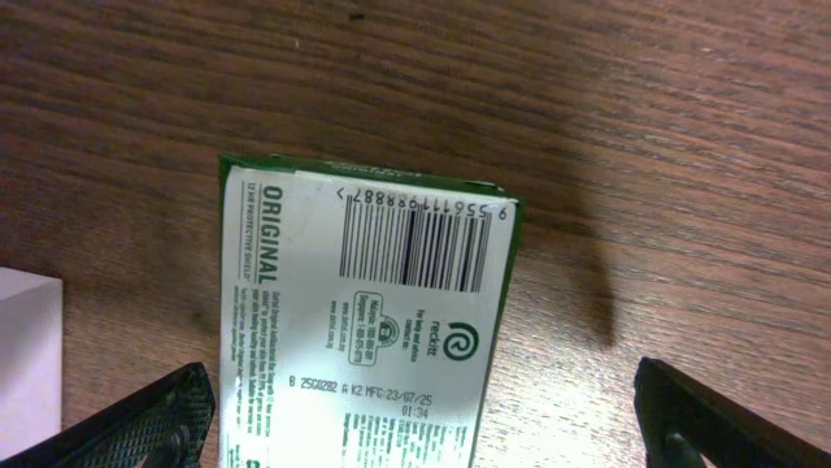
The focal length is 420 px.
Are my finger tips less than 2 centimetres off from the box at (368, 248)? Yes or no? no
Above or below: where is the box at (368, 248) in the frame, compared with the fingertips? above
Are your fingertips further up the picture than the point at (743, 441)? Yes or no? yes
